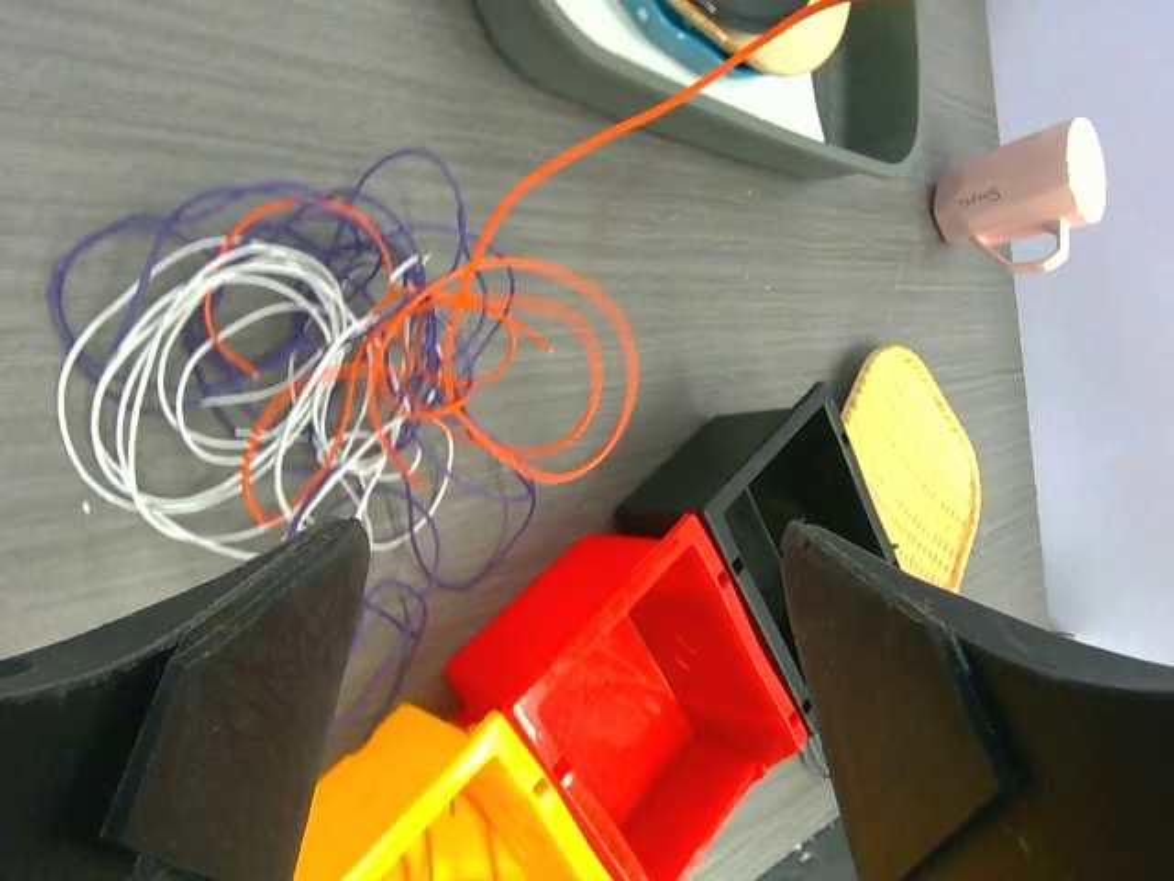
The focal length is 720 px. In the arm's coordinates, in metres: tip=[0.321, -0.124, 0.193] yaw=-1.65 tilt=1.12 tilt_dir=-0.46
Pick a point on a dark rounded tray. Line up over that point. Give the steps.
Dark rounded tray: pixel (771, 129)
Going straight down, the gripper lands at: (308, 531)
Offset right in the image: about 0.220 m
Offset up in the image: about 0.219 m
Image right, in the arm's axes = (cos(yaw), sin(yaw)) = (cos(-1.65), sin(-1.65)) = (-0.079, -0.997)
Image up, in the arm's axes = (-sin(yaw), cos(yaw)) = (0.997, -0.079)
Move = offset right * image right + offset up * image up = 0.220 * (-0.079, -0.997) + 0.219 * (0.997, -0.079) = (0.201, -0.237) m
New position = tip + move = (0.321, -0.124) + (0.201, -0.237) = (0.522, -0.361) m
Length of the move = sqrt(0.201^2 + (-0.237)^2) = 0.311 m
Lined up already (within 0.02 m)? 0.311 >= 0.02, so no
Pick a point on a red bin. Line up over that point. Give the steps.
Red bin: pixel (642, 681)
Going straight down, the gripper lands at: (308, 531)
Offset right in the image: about 0.182 m
Offset up in the image: about -0.083 m
Image right, in the arm's axes = (cos(yaw), sin(yaw)) = (cos(-1.65), sin(-1.65)) = (-0.079, -0.997)
Image up, in the arm's axes = (-sin(yaw), cos(yaw)) = (0.997, -0.079)
Move = offset right * image right + offset up * image up = 0.182 * (-0.079, -0.997) + (-0.083) * (0.997, -0.079) = (-0.097, -0.175) m
New position = tip + move = (0.321, -0.124) + (-0.097, -0.175) = (0.224, -0.299) m
Length of the move = sqrt((-0.097)^2 + (-0.175)^2) = 0.200 m
Lined up already (within 0.02 m)? 0.200 >= 0.02, so no
